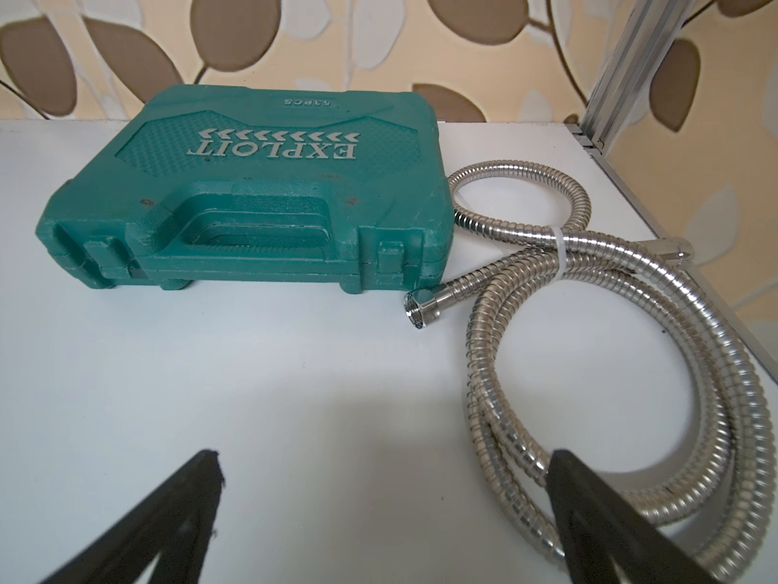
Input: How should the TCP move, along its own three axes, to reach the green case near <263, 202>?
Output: The TCP reaches the green case near <263, 202> after a tool-frame translation of 7.9 cm left, 3.9 cm up and 15.5 cm forward.
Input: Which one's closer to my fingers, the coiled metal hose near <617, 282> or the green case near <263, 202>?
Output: Of the coiled metal hose near <617, 282> and the green case near <263, 202>, the manipulator's fingertips sit nearer to the green case.
